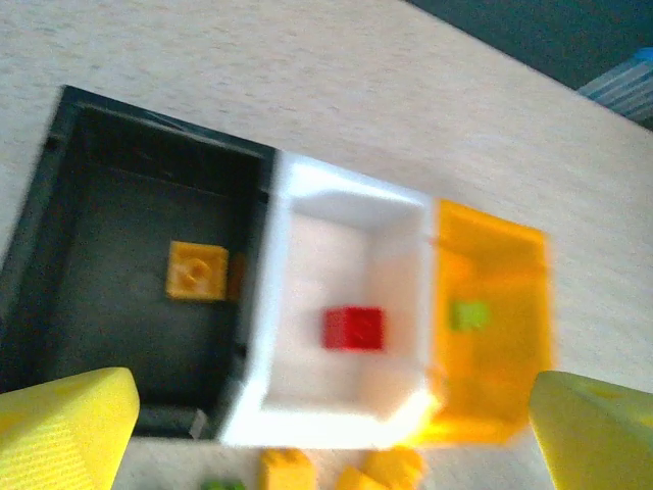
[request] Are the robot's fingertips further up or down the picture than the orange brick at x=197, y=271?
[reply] In the picture, the robot's fingertips appear further down.
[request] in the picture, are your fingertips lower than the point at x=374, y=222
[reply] Yes.
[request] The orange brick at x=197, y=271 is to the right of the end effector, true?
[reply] no
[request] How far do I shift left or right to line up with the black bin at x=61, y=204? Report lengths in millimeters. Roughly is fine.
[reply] 148 mm to the left, roughly.
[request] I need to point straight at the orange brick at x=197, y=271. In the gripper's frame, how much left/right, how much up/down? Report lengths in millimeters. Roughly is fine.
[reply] It's 85 mm to the left and 55 mm down in the gripper's frame.
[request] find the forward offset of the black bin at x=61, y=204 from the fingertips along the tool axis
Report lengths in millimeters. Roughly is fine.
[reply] About 131 mm along the axis.
